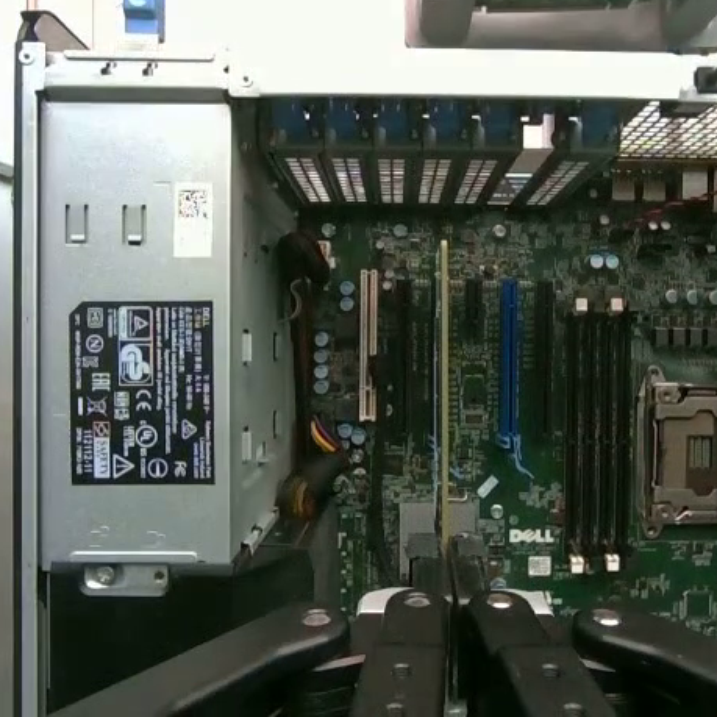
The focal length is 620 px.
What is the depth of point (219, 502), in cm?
21.6
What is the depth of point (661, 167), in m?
0.341
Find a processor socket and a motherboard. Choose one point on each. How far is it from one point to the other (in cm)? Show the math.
Processor socket: pixel (699, 452), depth ≈ 36.4 cm
Motherboard: pixel (594, 385), depth ≈ 36.2 cm
Difference across the image ≈ 7.5 cm
Depth difference = 36.4 - 36.2 = 0.2 cm
Straight-line distance = √(difference across the image² + depth difference²) = √(7.5² + 0.2²) = 7.5 cm
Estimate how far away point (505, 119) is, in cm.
24.3
